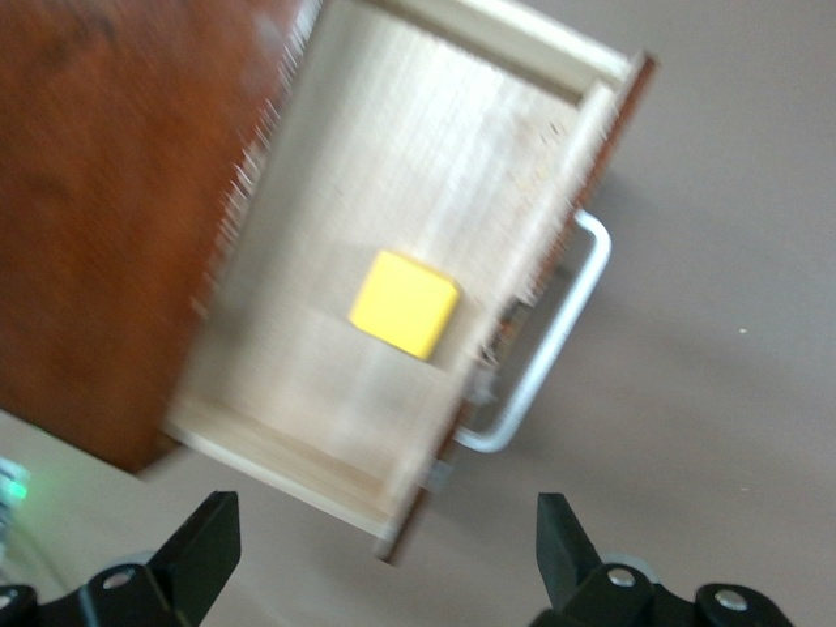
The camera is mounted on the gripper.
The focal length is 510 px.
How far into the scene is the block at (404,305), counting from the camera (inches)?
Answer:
11.9 in
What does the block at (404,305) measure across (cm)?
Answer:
5.7 cm
